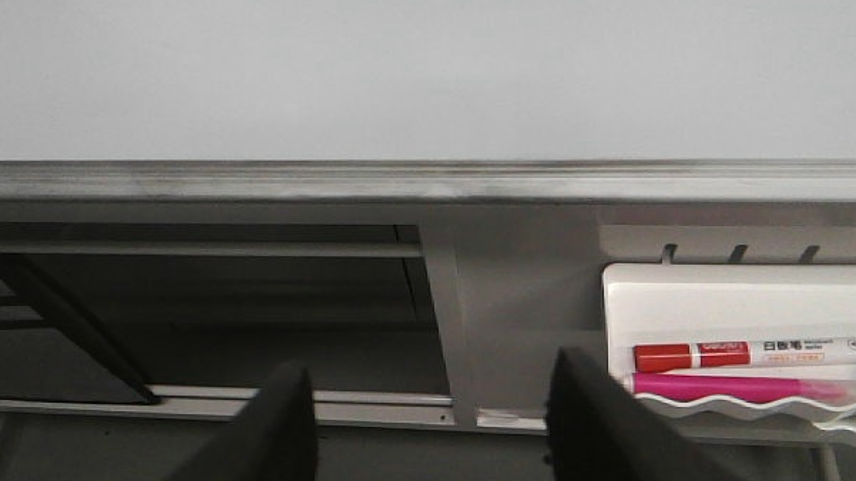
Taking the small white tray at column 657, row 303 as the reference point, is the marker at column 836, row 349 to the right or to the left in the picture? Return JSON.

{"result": "right"}

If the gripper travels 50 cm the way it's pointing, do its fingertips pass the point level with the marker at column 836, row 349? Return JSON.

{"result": true}

